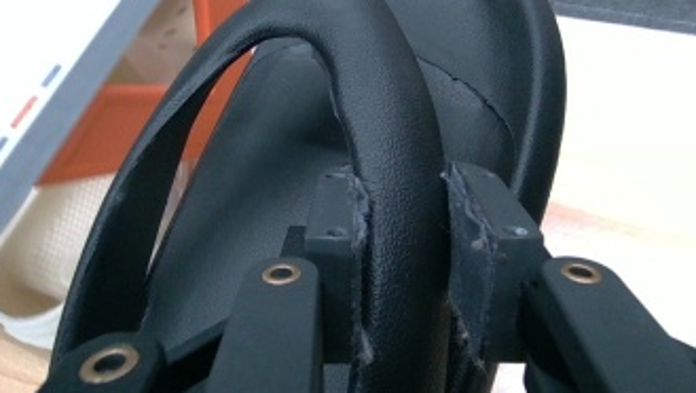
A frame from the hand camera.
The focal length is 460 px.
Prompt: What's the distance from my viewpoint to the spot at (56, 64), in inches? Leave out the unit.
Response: 5.6

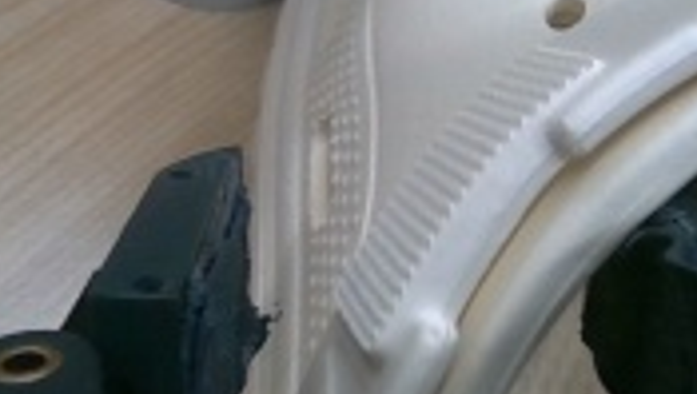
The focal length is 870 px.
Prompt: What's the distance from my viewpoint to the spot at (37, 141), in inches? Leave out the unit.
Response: 6.5

